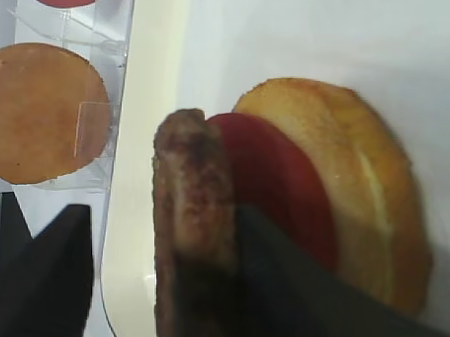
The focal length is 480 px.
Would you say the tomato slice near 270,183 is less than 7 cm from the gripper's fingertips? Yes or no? yes
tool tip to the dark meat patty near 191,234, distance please 16 mm away.
